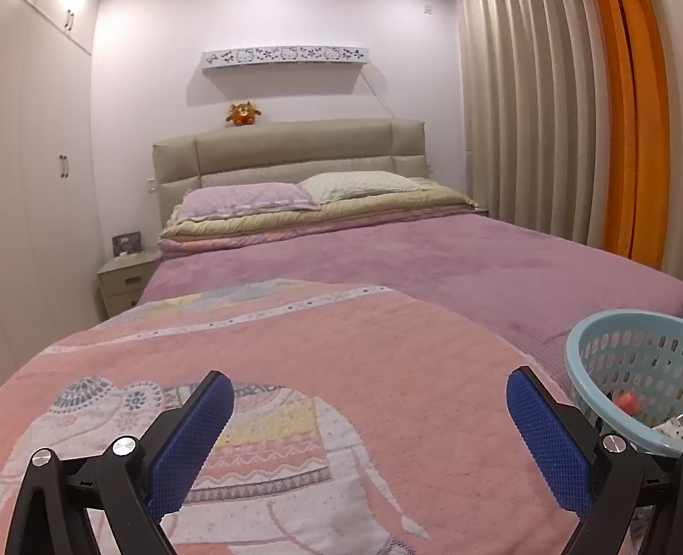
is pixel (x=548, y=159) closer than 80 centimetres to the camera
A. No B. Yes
A
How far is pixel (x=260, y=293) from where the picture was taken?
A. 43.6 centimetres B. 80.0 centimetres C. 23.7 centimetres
A
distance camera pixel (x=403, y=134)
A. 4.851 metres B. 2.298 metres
B
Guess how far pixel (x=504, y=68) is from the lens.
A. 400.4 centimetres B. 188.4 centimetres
B
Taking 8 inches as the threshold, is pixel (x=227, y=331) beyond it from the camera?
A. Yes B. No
A
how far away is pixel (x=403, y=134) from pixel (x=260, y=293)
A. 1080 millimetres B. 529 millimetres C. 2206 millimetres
C
